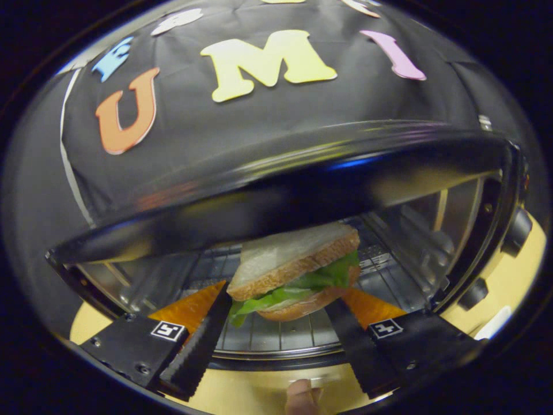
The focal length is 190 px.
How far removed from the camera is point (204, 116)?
425 mm

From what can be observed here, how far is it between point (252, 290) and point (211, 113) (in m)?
0.496

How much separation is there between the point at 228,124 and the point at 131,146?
1.152 ft

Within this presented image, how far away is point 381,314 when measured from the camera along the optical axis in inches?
3.11

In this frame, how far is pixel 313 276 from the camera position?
107 mm

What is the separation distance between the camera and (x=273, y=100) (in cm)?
41.2

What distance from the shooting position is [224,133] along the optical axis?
17.65 inches

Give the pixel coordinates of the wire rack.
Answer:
[277,337]

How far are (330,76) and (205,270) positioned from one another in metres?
0.588

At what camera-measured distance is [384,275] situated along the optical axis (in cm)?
16.3

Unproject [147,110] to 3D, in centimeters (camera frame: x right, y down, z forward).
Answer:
(-40.1, -34.9, 39.5)

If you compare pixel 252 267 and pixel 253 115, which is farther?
pixel 253 115

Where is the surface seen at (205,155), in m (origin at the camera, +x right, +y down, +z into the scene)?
(-0.195, -0.165, 0.473)

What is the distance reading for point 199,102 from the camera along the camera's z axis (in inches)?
15.91

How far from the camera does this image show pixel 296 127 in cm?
44.1

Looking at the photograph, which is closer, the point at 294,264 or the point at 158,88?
the point at 294,264

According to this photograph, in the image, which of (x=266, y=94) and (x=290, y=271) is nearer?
(x=290, y=271)

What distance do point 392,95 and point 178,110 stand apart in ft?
2.094

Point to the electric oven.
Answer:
(272, 190)
